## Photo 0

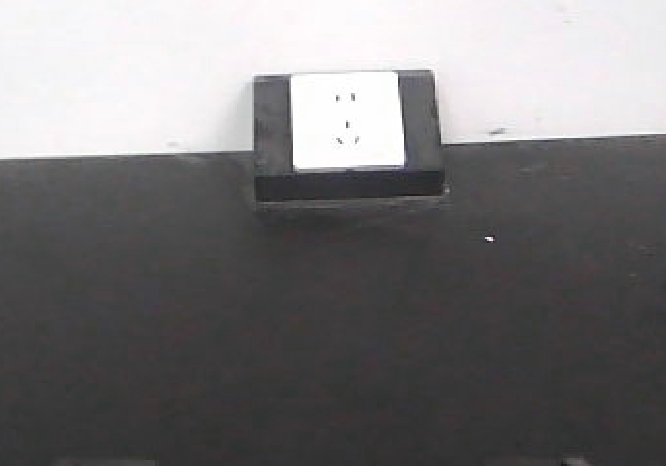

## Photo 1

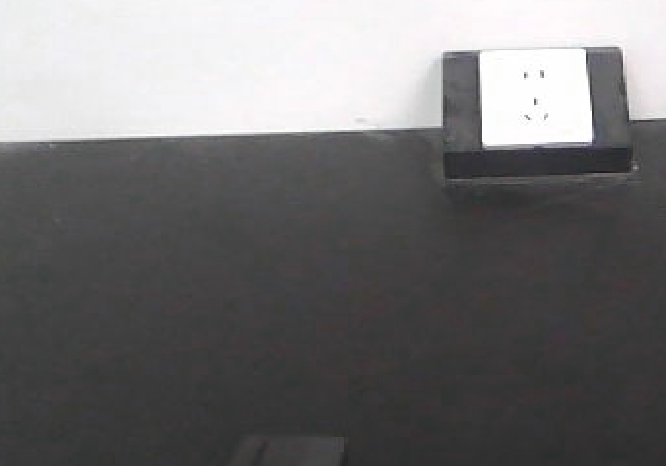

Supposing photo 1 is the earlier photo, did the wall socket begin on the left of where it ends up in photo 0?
no
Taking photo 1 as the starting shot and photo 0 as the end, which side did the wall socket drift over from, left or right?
right
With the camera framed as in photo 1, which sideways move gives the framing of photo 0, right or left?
right
